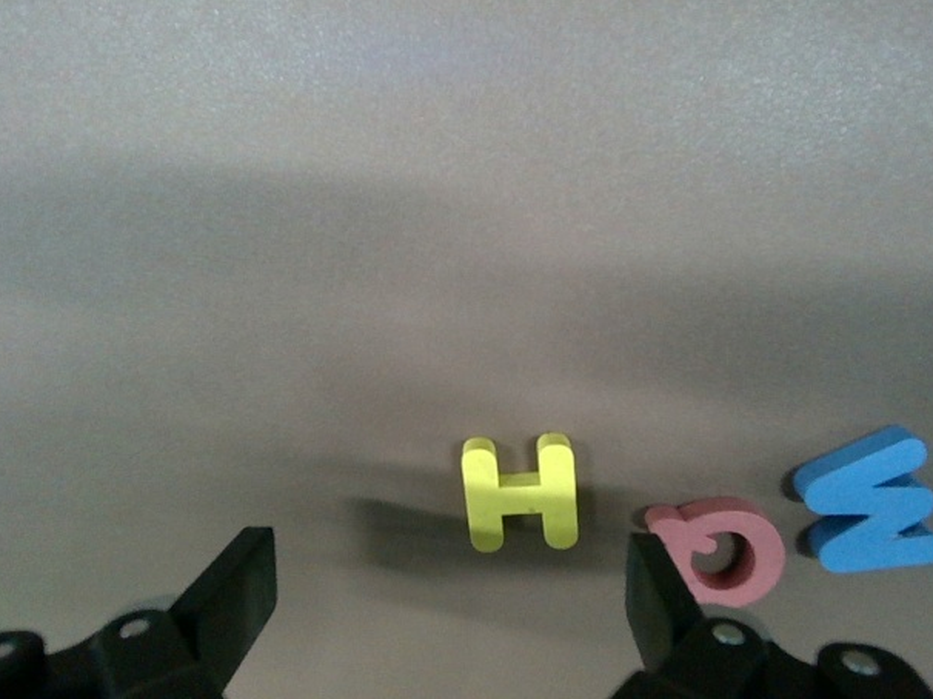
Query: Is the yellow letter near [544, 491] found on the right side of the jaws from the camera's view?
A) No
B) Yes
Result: B)
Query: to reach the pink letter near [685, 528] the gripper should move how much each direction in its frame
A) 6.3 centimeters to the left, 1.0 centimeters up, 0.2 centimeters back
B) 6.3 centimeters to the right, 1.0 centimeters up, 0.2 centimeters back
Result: B)
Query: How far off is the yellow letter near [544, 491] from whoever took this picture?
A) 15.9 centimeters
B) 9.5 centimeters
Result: A)
